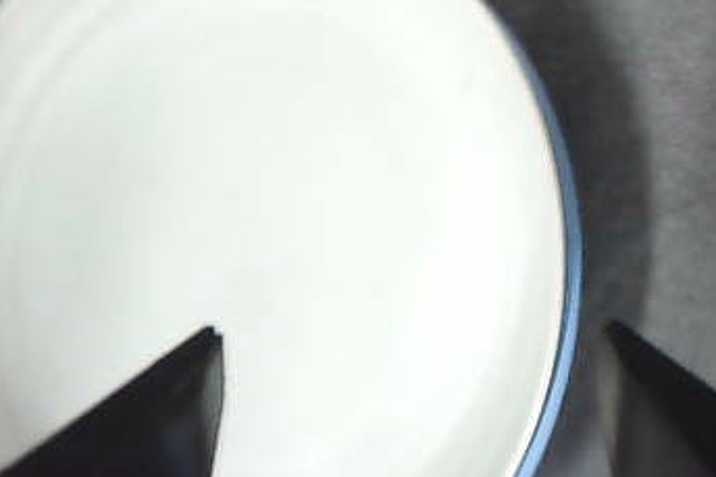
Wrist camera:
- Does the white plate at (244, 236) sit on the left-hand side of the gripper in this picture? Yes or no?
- yes
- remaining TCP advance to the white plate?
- 13.9 cm
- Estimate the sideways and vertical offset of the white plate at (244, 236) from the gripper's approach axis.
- left by 4.8 cm / down by 5.5 cm
